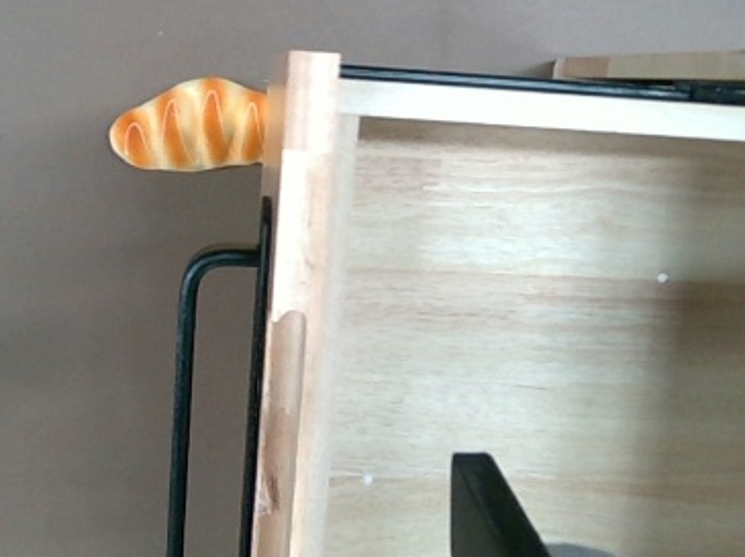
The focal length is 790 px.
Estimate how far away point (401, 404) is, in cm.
38.1
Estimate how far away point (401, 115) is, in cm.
29.8
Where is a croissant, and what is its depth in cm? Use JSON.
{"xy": [205, 125], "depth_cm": 53.0}
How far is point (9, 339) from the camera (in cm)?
57.8
